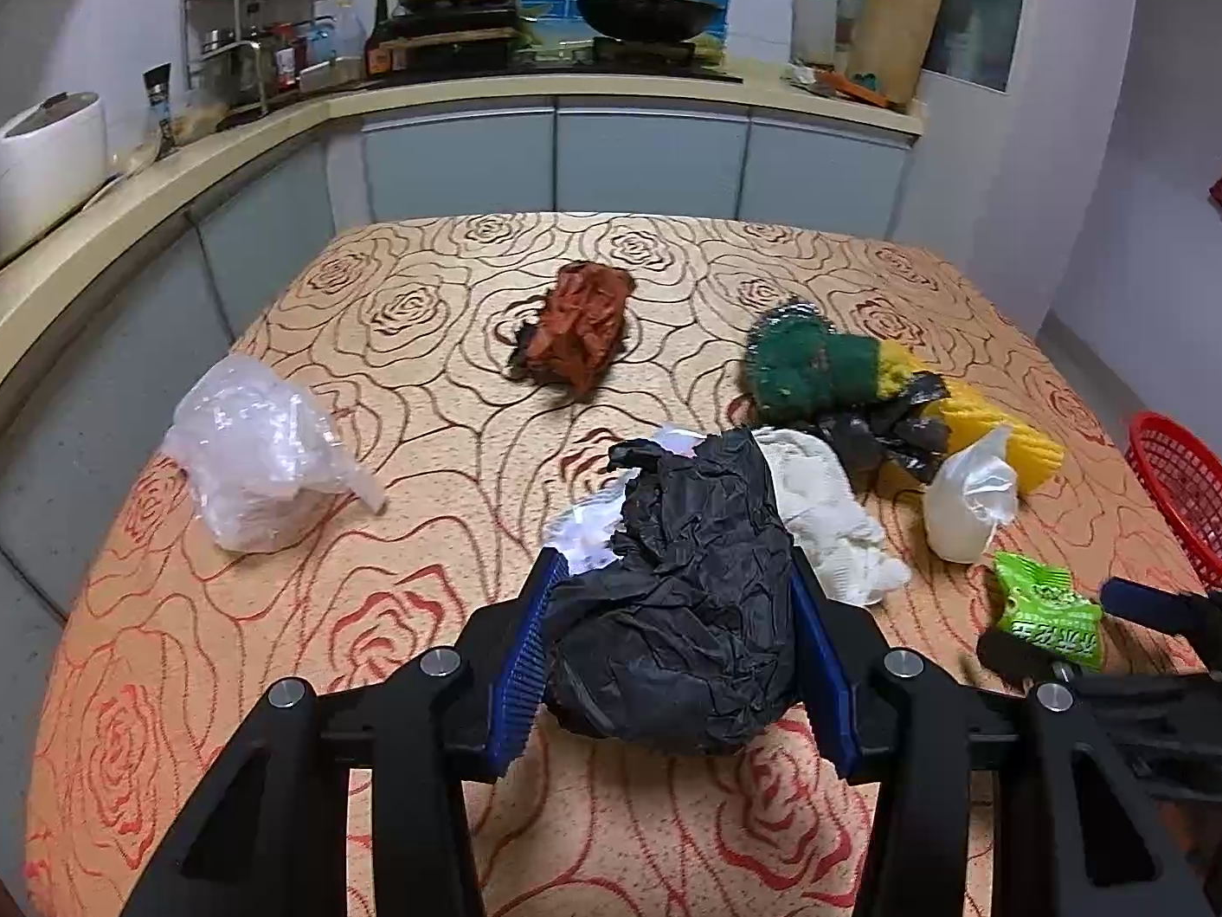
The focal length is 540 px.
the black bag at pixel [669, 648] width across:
1.8in
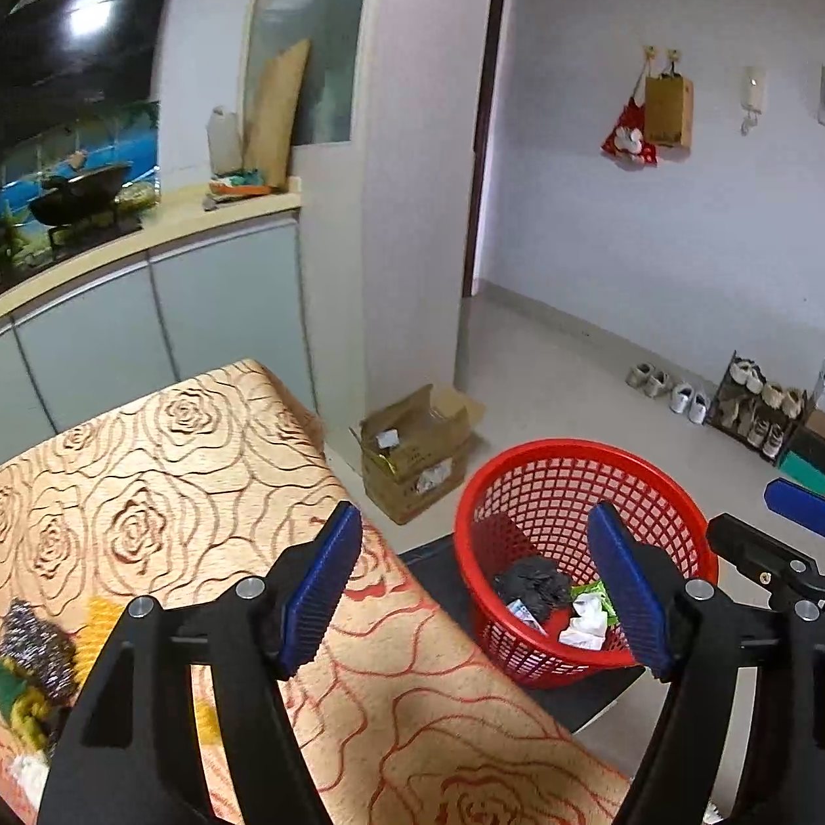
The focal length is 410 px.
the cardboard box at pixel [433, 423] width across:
15.1in
